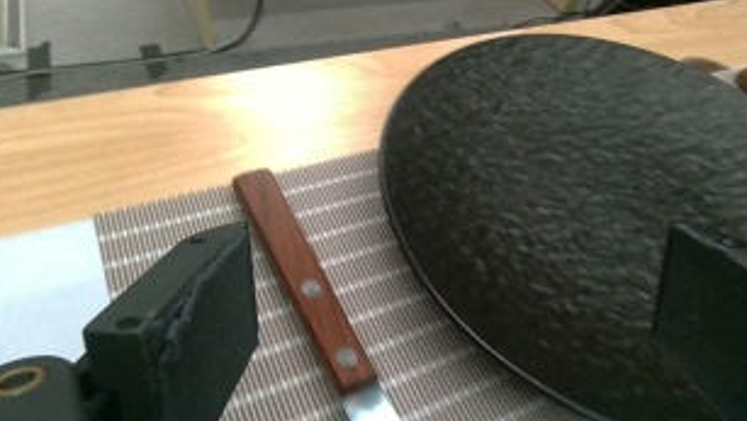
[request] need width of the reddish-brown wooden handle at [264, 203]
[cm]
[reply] 1.4 centimeters
